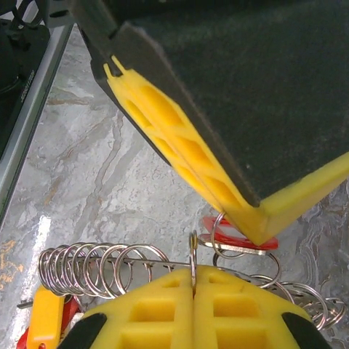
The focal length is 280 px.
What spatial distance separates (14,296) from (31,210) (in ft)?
0.22

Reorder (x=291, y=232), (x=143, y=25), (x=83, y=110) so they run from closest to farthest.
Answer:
(x=143, y=25), (x=291, y=232), (x=83, y=110)

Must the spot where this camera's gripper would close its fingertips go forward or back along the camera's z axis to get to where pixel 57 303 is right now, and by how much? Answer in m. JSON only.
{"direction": "forward", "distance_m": 0.107}

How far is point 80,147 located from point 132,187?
0.07m

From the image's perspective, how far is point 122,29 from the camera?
41 mm

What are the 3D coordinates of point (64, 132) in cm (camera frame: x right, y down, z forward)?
(-11.0, -4.2, 29.0)

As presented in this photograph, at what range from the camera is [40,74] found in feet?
1.06

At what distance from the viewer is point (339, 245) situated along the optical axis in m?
0.26

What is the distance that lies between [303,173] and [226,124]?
2.2cm

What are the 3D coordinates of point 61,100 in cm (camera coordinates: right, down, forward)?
(-12.1, -7.9, 31.0)

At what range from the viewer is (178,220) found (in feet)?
0.84

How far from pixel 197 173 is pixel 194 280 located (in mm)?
32

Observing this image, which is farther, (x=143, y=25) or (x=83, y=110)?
(x=83, y=110)

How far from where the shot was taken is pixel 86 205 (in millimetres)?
254

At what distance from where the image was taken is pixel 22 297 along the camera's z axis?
21.4cm

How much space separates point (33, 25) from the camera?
0.35 meters

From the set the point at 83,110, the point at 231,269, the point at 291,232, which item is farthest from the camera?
the point at 83,110

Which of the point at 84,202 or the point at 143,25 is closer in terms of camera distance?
the point at 143,25

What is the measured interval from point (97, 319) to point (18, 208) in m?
0.22

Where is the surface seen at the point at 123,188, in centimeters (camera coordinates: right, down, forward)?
(-4.7, 1.3, 26.6)

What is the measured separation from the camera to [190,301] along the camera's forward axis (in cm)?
6.9

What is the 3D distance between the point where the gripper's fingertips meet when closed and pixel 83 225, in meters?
0.17

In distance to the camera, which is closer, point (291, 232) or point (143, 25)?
point (143, 25)

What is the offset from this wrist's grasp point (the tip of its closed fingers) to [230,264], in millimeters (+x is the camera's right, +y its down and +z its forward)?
(42, 42, 148)

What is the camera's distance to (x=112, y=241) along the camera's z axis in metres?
0.24

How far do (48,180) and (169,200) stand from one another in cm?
11.1

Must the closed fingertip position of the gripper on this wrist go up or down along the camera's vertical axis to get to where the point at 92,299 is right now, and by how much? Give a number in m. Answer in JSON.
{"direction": "down", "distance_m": 0.059}
